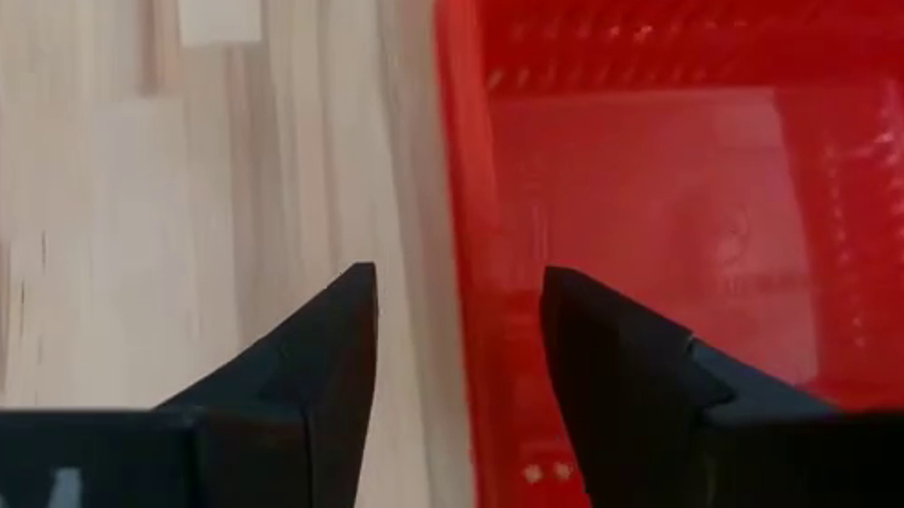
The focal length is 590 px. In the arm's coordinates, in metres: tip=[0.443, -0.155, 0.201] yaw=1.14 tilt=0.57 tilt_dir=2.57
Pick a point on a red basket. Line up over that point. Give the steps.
Red basket: pixel (707, 198)
Where the gripper would land: (465, 281)
Offset right in the picture ≈ 0.085 m
Offset up in the picture ≈ 0.027 m
Picture right, in the arm's axes = (cos(yaw), sin(yaw)) = (cos(1.14), sin(1.14)) = (0.418, 0.909)
Picture up, in the arm's axes = (-sin(yaw), cos(yaw)) = (-0.909, 0.418)
Move = offset right × picture right + offset up × picture up = 0.085 × (0.418, 0.909) + 0.027 × (-0.909, 0.418) = (0.011, 0.089) m
Goal = tip + move = (0.443, -0.155) + (0.011, 0.089) = (0.454, -0.066) m
Length of the move = √(0.011² + 0.089²) = 0.090 m
Lined up before moving (within 0.02 m)? 0.090 ≥ 0.02, so no
